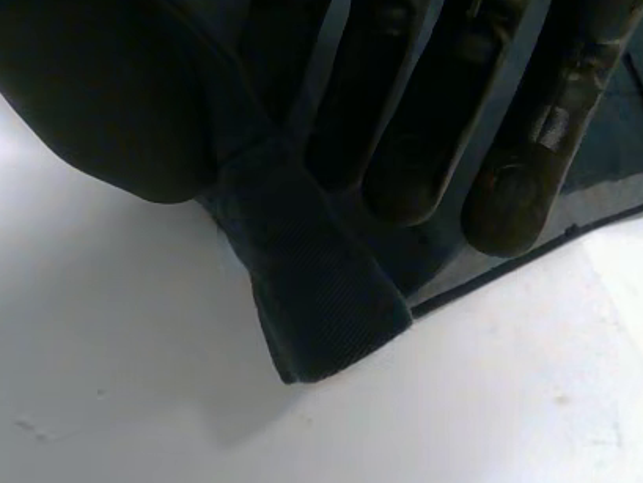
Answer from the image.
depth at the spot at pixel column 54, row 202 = 0.16 meters.
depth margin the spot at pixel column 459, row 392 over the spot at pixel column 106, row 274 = 0.03 meters.
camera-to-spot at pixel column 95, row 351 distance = 0.15 meters.
